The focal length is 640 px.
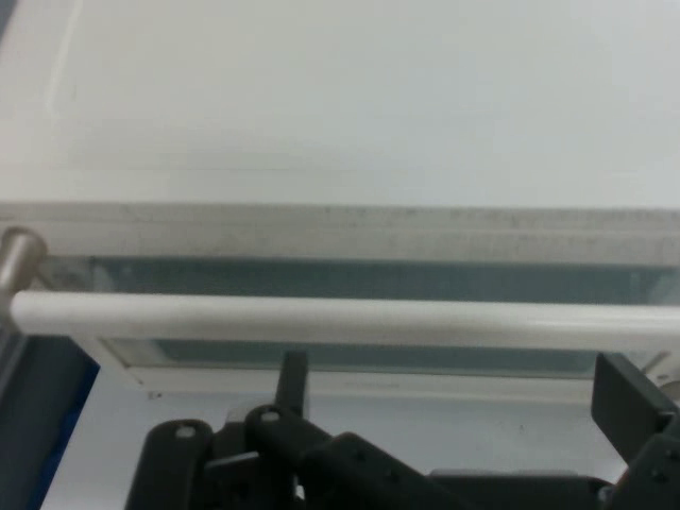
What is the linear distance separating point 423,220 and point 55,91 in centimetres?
21.2

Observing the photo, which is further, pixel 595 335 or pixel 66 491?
pixel 66 491

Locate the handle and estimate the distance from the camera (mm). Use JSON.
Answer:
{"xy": [340, 320], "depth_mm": 301}

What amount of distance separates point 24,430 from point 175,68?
0.45 metres

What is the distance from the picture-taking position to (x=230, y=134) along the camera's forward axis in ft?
1.10

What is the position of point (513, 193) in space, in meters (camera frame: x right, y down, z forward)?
(0.084, -0.029, 0.312)

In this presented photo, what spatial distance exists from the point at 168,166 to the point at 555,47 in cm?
21.5

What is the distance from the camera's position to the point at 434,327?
0.30 m

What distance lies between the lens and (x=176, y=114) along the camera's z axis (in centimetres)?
34.2

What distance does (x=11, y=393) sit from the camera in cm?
65.1

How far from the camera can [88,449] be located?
1.826 feet

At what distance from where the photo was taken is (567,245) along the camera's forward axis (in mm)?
329

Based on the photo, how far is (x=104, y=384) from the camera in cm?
58.4

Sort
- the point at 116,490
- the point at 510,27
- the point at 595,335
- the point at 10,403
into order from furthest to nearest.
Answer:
1. the point at 10,403
2. the point at 116,490
3. the point at 510,27
4. the point at 595,335

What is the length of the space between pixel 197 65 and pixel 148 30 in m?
0.04

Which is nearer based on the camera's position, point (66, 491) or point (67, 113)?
point (67, 113)

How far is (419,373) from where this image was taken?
1.667ft

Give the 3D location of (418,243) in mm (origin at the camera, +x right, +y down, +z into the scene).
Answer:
(40, -5, 333)
